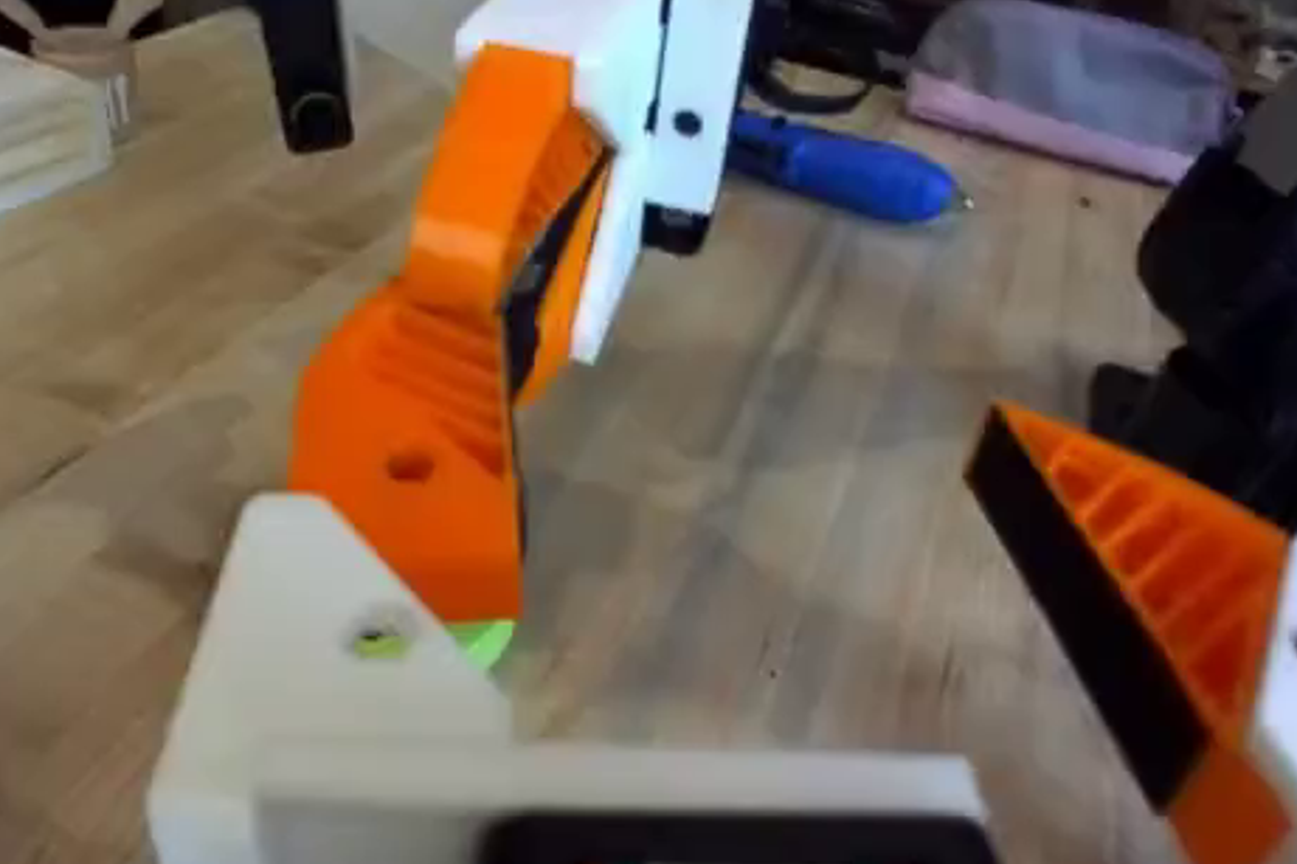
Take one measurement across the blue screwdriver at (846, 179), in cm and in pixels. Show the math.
True size ≈ 4.5 cm
Edges: (840, 207), (857, 139)
Apparent size = √((857 − 840)² + (207 − 139)²) = 70 px
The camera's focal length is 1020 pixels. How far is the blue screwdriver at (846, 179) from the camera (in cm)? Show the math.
Depth = focal length × true size ÷ apparent size = 1020 × 4.5 ÷ 70 = 65.6 cm
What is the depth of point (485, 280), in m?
0.163
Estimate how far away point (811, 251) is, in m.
0.636
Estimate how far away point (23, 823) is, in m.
0.297
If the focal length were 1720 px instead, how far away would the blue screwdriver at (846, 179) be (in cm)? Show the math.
Depth = focal length × true size ÷ apparent size = 1720 × 4.5 ÷ 70 = 110.6 cm
